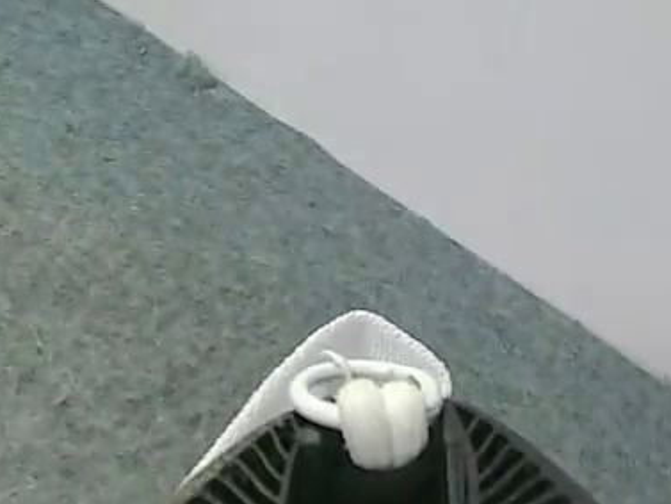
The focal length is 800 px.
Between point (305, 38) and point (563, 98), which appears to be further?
point (305, 38)

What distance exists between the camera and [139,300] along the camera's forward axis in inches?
17.51

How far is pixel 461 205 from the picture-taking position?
527mm

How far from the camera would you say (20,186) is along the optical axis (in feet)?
1.59

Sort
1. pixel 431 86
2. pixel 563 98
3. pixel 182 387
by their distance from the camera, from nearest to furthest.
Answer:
1. pixel 182 387
2. pixel 563 98
3. pixel 431 86

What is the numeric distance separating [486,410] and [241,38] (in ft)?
1.04

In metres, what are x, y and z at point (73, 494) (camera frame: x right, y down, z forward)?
(-0.109, 0.102, 0.358)

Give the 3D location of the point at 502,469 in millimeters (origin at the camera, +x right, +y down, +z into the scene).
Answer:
(23, 30, 107)

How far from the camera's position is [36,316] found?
0.42 m

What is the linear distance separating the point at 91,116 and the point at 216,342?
0.20 m

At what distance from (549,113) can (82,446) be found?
0.30 meters

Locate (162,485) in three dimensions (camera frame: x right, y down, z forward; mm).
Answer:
(-75, 103, 367)

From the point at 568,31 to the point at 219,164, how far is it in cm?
23.9

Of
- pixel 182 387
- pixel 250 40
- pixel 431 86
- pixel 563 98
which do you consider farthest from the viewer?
pixel 250 40

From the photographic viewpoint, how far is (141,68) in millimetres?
596

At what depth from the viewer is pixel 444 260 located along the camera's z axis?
52.2 cm

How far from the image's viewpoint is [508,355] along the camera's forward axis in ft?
1.55

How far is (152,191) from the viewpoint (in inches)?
19.96

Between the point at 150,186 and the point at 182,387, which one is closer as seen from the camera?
the point at 182,387

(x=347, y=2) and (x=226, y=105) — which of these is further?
(x=226, y=105)

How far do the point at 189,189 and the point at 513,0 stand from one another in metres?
0.23

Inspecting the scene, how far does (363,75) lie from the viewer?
1.751ft

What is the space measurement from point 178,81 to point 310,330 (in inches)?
9.46
